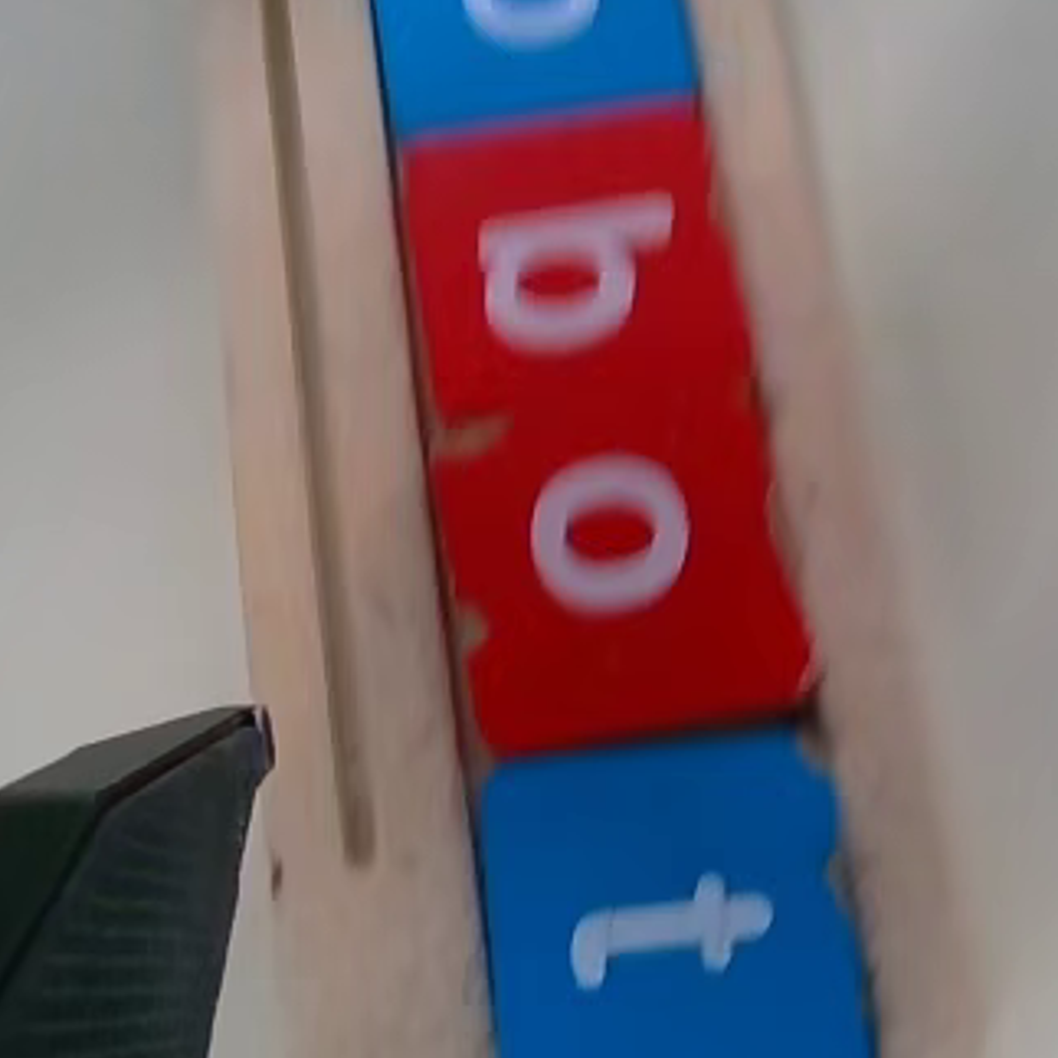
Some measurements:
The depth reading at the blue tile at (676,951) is 10cm.
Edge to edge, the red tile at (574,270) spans 3cm.
